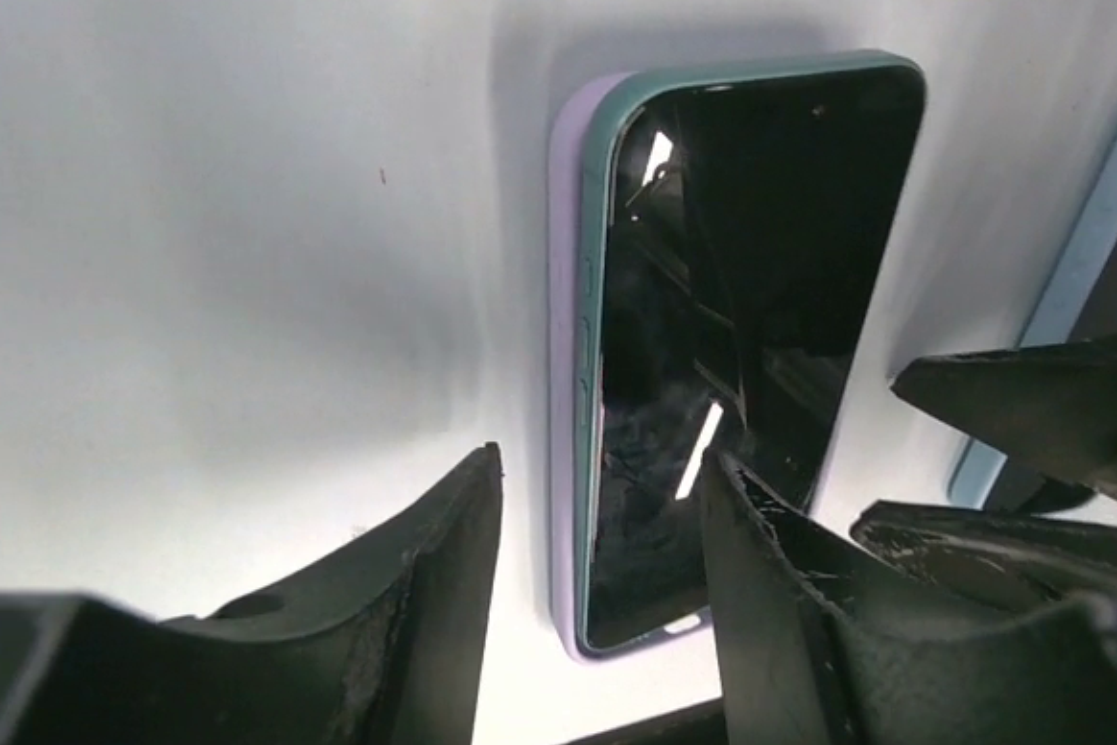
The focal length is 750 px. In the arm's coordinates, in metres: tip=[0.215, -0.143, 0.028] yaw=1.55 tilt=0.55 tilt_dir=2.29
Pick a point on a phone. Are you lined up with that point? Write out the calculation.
Phone: pixel (730, 208)
Spot straight below the gripper: (582, 444)
Error right in the picture ≈ 0.029 m
Error up in the picture ≈ 0.048 m
Picture right, in the arm's axes = (cos(yaw), sin(yaw)) = (cos(1.55), sin(1.55)) = (0.021, 1.000)
Picture up, in the arm's axes = (-sin(yaw), cos(yaw)) = (-1.000, 0.021)
Move = error right × picture right + error up × picture up = 0.029 × (0.021, 1.000) + 0.048 × (-1.000, 0.021) = (-0.047, 0.030) m
Target = tip + move = (0.215, -0.143) + (-0.047, 0.030) = (0.168, -0.113) m
Length of the move = √((-0.047)² + 0.030²) = 0.056 m
Lined up (within 0.02 m)? 0.056 ≥ 0.02, so no
